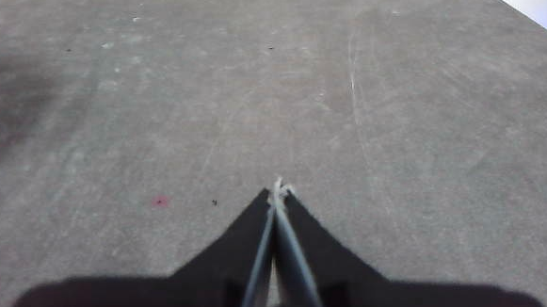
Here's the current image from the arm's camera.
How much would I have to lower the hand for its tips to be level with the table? approx. 11.6 centimeters
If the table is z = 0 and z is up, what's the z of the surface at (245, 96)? approx. 0.0 centimeters
